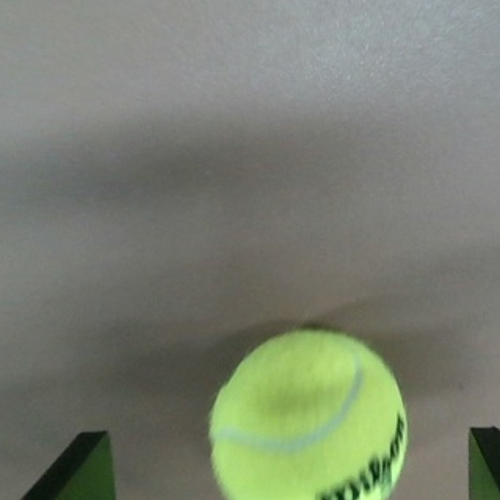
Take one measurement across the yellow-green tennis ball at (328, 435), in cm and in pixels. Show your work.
True size ~ 6.7 cm
Opposite edges: (210, 435), (406, 435)
Size in pixels = 406 - 210 = 196 px
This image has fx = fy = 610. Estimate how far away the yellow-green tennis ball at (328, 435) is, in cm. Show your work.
Distance = focal length * true size / size in pixels = 610 * 6.7 / 196 = 20.9 cm
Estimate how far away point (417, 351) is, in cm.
24.7
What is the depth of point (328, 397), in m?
0.20
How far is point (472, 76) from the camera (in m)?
0.22
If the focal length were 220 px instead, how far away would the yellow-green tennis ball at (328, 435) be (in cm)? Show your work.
Distance = focal length * true size / size in pixels = 220 * 6.7 / 196 = 7.5 cm
